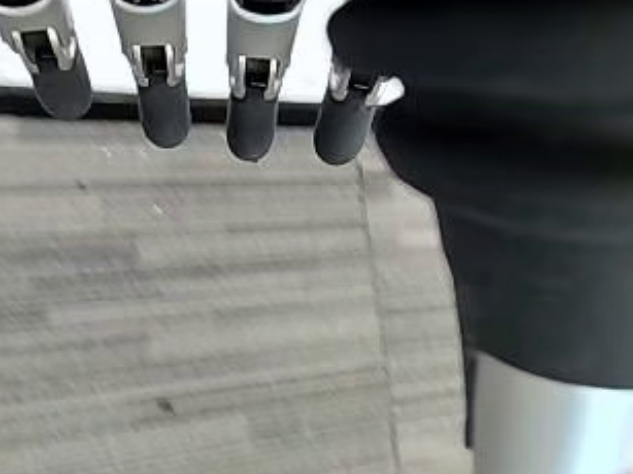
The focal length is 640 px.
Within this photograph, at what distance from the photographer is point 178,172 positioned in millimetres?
614

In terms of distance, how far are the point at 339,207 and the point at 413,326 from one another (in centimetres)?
14.8

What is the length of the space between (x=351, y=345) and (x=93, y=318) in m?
0.261

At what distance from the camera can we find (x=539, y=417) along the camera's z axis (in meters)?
0.070

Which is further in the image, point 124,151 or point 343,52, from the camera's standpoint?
point 124,151

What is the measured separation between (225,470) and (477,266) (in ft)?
1.815

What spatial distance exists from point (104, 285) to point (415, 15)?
1.764ft

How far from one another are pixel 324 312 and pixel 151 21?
532mm

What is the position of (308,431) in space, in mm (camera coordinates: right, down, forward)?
(-8, 188, 616)

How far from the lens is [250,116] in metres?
0.182

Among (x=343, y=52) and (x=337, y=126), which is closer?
(x=343, y=52)

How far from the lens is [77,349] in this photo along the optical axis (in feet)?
1.742

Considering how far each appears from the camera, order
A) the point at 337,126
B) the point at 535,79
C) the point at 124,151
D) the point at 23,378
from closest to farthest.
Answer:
the point at 535,79 < the point at 337,126 < the point at 23,378 < the point at 124,151

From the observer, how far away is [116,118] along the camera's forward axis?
0.596 m

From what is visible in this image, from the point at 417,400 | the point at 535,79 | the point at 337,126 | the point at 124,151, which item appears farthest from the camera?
the point at 417,400

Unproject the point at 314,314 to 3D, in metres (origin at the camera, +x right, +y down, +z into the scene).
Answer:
(-0.003, 0.077, 0.648)

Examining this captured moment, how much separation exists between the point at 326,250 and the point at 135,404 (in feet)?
0.822

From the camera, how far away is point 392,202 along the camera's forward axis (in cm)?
72.3

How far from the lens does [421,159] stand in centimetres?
6.5

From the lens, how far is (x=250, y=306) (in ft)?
2.028

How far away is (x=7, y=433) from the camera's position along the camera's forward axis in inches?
19.22

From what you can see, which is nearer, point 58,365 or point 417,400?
point 58,365

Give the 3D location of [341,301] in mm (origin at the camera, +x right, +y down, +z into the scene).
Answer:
(24, 67, 666)
